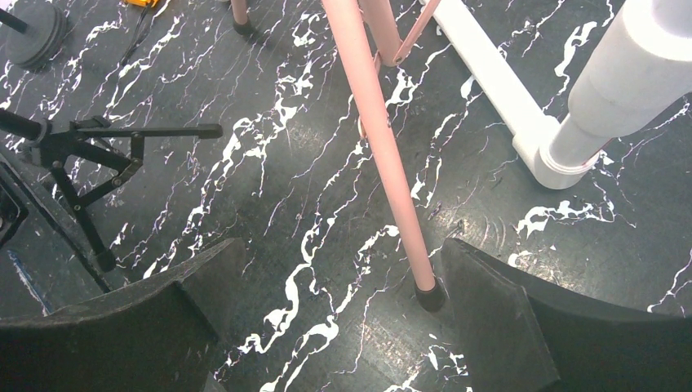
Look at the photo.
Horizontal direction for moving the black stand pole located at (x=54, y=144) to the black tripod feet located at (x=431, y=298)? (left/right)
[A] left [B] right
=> [B] right
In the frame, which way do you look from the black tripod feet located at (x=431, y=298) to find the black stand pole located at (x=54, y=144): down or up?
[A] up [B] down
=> [A] up
